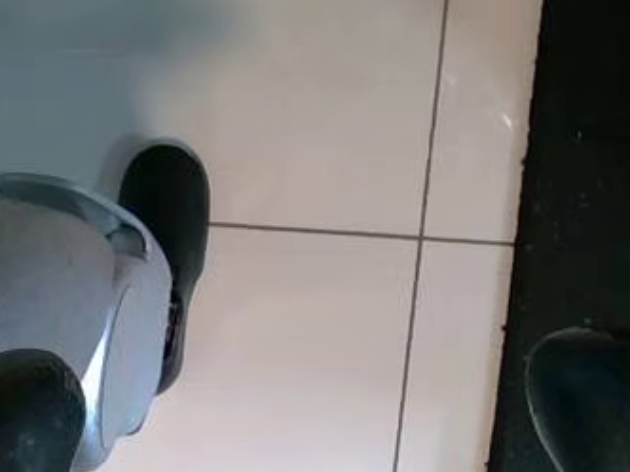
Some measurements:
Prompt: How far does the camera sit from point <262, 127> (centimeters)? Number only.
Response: 60.2

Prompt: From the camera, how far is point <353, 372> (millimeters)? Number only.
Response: 638

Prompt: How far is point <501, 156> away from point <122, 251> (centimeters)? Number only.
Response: 41.9

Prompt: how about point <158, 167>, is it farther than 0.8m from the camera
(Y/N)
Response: N

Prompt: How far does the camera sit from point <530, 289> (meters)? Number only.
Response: 0.663

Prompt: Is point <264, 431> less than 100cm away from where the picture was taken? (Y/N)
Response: Y

